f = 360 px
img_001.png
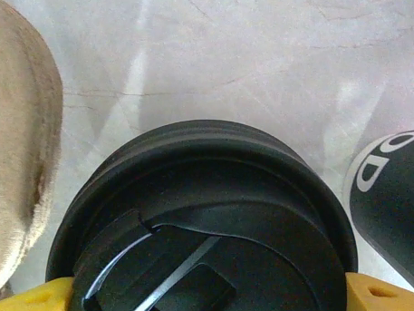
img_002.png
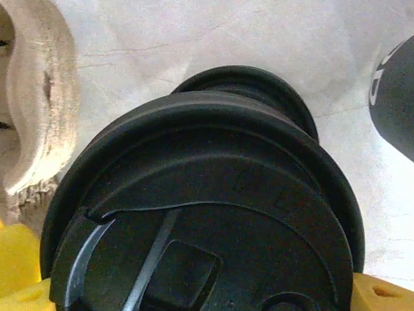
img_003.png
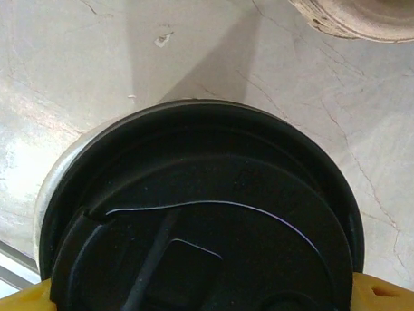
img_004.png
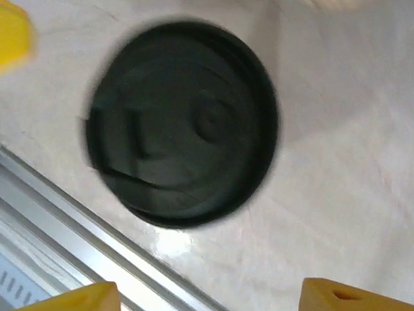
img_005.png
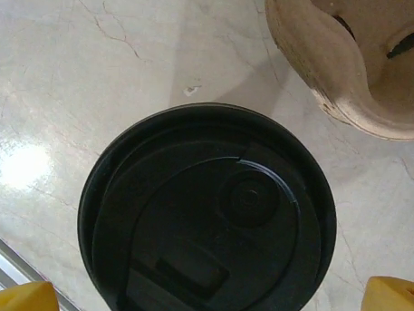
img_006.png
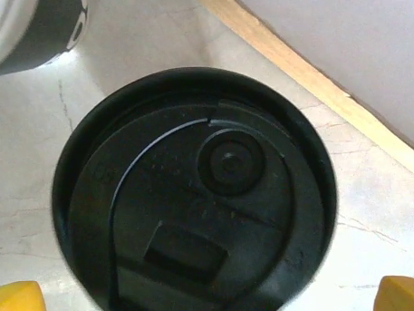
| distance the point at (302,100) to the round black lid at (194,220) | 14 cm. |
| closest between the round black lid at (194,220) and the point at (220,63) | The round black lid at (194,220). |
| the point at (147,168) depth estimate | 9 cm. |
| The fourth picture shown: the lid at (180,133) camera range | 14 cm. |
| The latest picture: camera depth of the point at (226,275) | 10 cm. |
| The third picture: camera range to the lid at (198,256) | 8 cm. |
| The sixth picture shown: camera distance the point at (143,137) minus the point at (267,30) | -6 cm. |
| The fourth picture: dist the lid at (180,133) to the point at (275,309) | 18 cm. |
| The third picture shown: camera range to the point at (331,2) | 12 cm. |
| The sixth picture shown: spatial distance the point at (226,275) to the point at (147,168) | 4 cm. |
